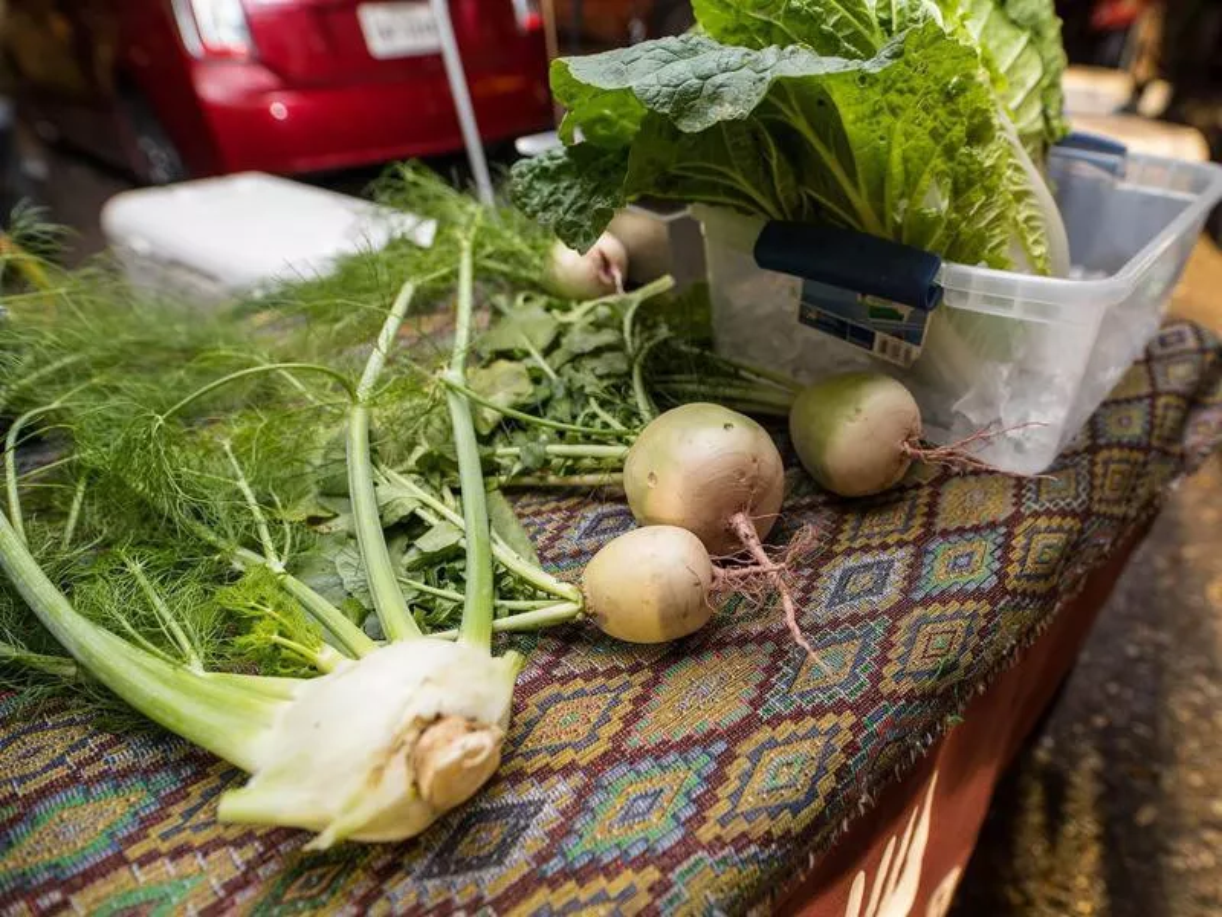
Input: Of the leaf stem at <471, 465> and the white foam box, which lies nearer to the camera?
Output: the leaf stem
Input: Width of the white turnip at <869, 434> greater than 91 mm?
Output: no
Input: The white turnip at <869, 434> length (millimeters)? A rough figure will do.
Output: ~130 mm
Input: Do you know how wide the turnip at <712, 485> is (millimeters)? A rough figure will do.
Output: ~74 mm
